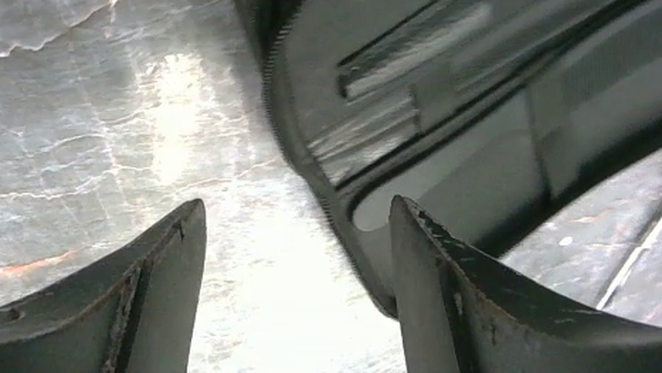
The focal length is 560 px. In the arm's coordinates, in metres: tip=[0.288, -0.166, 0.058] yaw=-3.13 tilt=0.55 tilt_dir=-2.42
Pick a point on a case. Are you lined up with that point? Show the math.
Case: at (495, 17)
Spot straight below the gripper: (231, 124)
Offset right in the image ≈ 0.095 m
Offset up in the image ≈ 0.029 m
Image right, in the arm's axes = (cos(yaw), sin(yaw)) = (cos(-3.13), sin(-3.13)) = (-1.000, -0.012)
Image up, in the arm's axes = (-sin(yaw), cos(yaw)) = (0.012, -1.000)
Move = offset right × image right + offset up × image up = 0.095 × (-1.000, -0.012) + 0.029 × (0.012, -1.000) = (-0.095, -0.030) m
Goal = tip + move = (0.288, -0.166) + (-0.095, -0.030) = (0.193, -0.196) m
Length of the move = √((-0.095)² + (-0.030)²) = 0.100 m
Lined up (within 0.02 m)? 0.100 ≥ 0.02, so no
